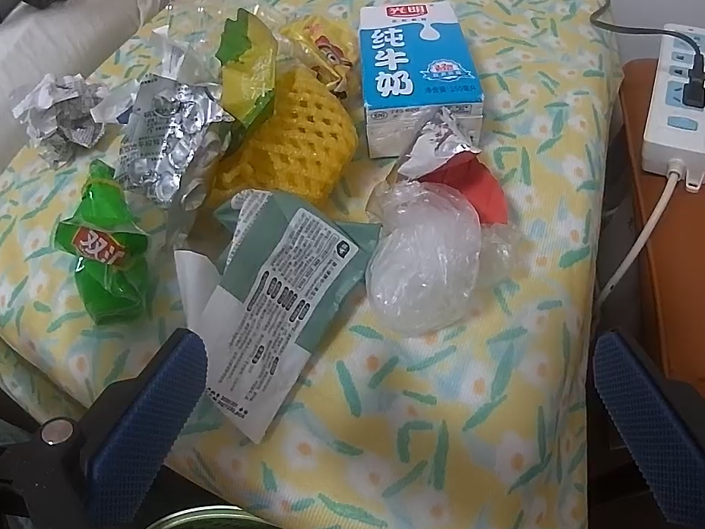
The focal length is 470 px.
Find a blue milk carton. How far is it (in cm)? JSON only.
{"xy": [420, 77], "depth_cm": 24.7}
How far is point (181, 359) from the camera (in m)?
0.09
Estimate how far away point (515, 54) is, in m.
0.33
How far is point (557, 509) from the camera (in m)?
0.17
